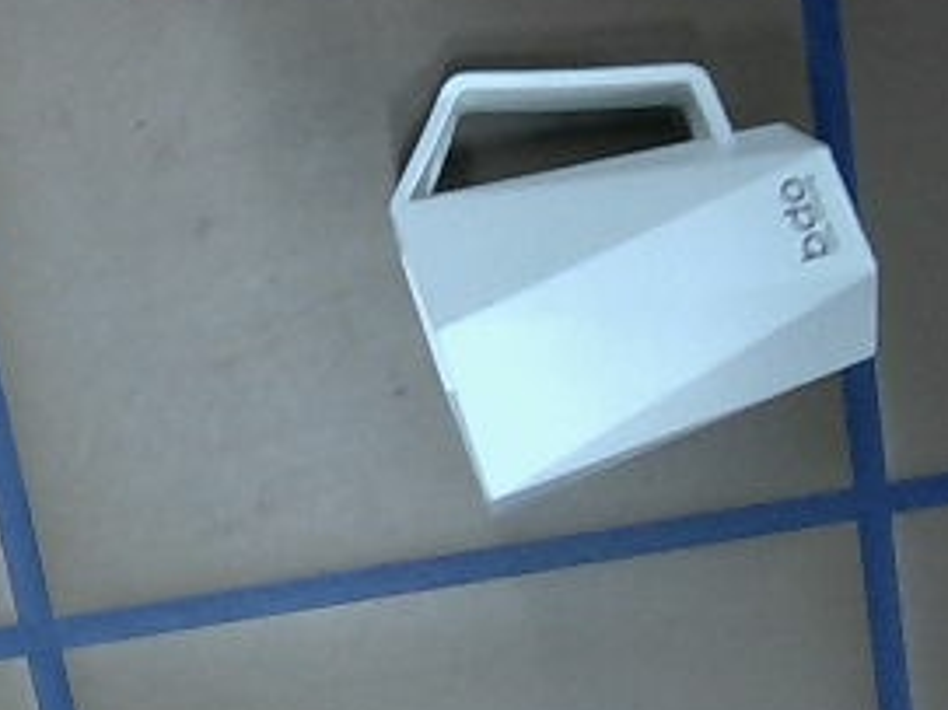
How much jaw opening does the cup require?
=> 10.7cm.
